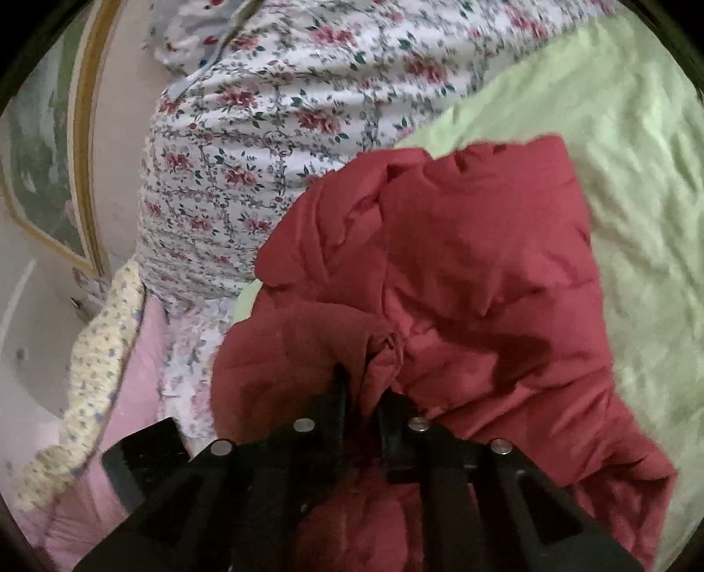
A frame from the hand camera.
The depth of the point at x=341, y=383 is 108 mm.
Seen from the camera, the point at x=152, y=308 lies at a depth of 649 mm.
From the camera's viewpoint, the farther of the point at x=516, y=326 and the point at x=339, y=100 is the point at x=339, y=100.
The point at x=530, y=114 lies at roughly 160 mm from the camera.
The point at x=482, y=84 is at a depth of 208 mm.
